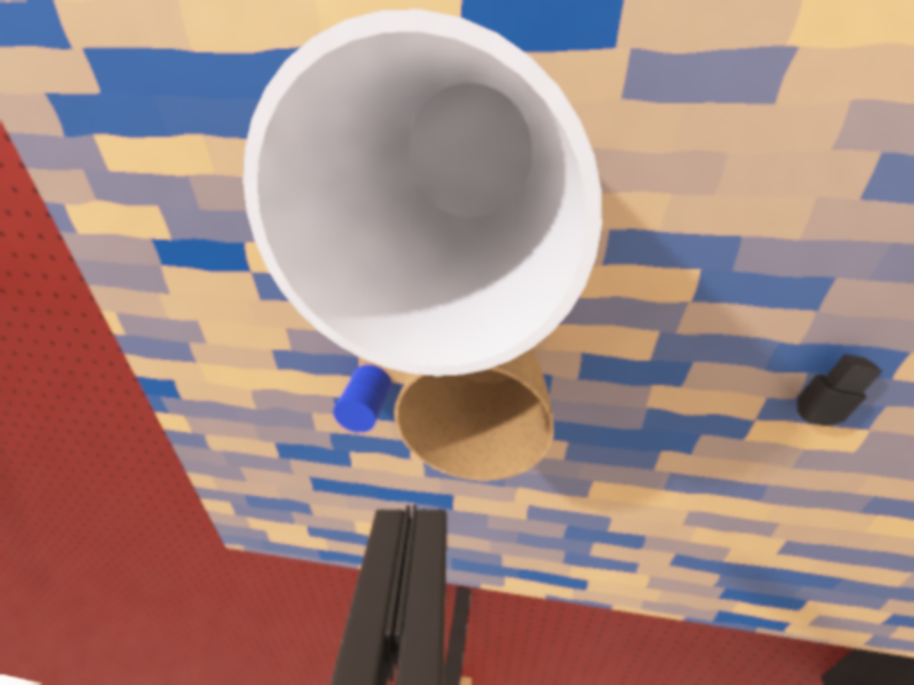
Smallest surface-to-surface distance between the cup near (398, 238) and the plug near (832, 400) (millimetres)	160 millimeters
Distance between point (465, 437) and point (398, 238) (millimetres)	107 millimeters
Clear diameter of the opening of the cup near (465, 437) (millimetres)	65 millimeters
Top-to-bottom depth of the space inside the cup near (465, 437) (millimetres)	57 millimeters
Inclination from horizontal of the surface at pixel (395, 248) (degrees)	83 deg
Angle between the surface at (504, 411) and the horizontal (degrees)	77 deg
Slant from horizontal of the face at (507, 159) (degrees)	0 deg
